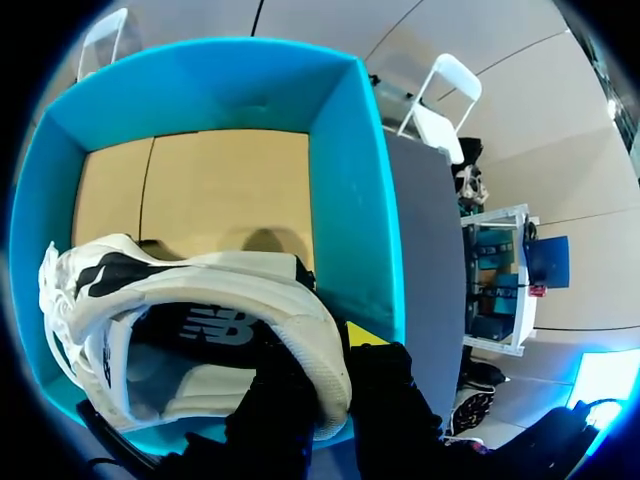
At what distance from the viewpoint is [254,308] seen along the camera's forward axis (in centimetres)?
7.0

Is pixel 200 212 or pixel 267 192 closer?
pixel 200 212

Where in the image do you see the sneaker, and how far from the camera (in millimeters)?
(191, 290), 65 millimeters

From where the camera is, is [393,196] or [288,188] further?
[288,188]

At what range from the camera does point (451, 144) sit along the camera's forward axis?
1.001 meters

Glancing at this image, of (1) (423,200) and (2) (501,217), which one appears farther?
(2) (501,217)

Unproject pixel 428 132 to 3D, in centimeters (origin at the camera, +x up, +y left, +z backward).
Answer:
(59.9, -49.8, -91.8)

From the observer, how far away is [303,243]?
239 mm

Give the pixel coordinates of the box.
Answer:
(350, 200)

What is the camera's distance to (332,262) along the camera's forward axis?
199 millimetres

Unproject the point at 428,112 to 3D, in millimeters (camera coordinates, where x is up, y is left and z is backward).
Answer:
(801, -566, -988)

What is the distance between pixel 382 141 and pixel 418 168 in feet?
0.841

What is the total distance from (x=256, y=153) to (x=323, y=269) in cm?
15.8

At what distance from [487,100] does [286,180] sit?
197.6cm

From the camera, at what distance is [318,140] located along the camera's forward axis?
220mm

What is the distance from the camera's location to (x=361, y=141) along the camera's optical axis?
0.462 ft

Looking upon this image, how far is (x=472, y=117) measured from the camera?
1.333 meters

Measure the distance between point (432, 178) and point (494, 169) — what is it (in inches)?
75.52

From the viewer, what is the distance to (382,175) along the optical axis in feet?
0.409
